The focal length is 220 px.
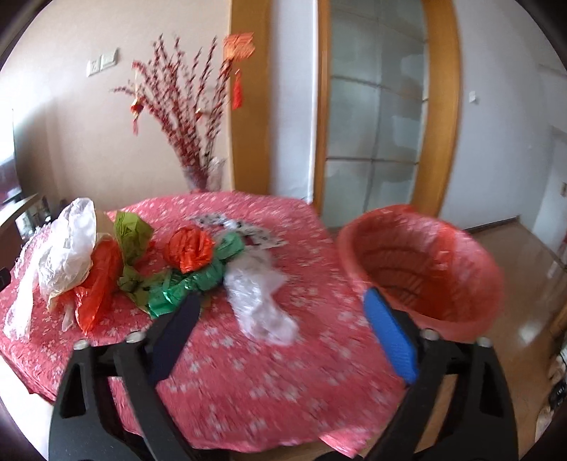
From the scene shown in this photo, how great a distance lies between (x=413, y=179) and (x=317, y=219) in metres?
1.519

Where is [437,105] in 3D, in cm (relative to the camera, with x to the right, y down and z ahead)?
(106.9, -86.9, 105.0)

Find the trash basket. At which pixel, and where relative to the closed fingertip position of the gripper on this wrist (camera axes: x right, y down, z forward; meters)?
[422, 270], offset (0.294, 0.047, 0.263)

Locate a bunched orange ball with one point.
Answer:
(190, 248)

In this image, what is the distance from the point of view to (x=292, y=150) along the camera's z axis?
920 mm

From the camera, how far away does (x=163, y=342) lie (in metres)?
0.066

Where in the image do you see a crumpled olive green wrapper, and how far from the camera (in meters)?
(133,238), 0.237 meters

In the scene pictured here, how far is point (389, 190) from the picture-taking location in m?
1.501

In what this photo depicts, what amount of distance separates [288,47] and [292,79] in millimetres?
157

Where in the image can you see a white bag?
(71, 248)

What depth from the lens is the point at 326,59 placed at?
704 millimetres

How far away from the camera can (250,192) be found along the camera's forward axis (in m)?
0.961

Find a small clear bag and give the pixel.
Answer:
(262,305)

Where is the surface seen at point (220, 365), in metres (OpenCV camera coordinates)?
(-0.053, 0.116, 0.157)

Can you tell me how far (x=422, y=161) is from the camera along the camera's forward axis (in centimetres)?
134.8

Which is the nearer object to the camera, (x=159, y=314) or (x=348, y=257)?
(x=159, y=314)

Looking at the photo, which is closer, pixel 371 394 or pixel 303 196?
pixel 371 394

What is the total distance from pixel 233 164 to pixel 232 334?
0.805 m

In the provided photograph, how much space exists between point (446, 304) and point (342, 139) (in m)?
1.156

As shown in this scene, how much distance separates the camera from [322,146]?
0.915 metres

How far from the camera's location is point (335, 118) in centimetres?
116.1

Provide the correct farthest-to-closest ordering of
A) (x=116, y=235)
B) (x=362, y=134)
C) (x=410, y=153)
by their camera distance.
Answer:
(x=410, y=153) → (x=362, y=134) → (x=116, y=235)

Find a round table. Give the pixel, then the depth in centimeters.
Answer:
(269, 397), 13.6 centimeters
